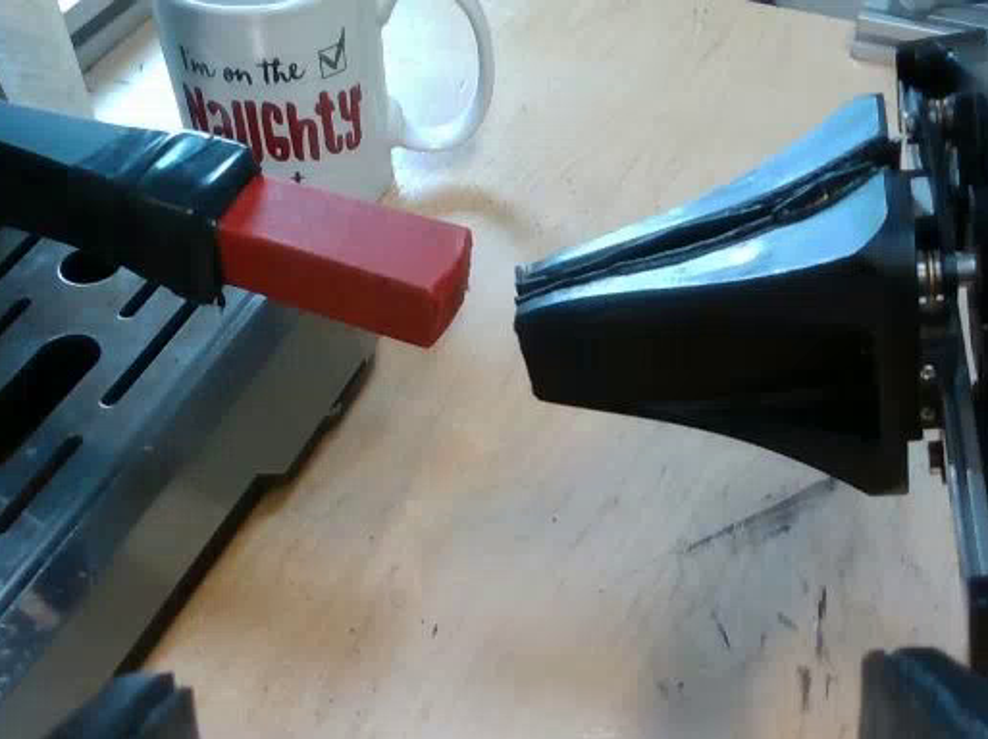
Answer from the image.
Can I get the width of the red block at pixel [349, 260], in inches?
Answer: 0.9 in
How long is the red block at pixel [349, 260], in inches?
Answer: 1.9 in
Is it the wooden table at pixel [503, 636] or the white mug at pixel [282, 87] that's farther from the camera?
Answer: the white mug
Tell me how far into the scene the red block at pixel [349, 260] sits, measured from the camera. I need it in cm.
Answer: 21.9 cm
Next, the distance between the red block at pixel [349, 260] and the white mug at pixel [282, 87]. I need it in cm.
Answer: 22.8 cm
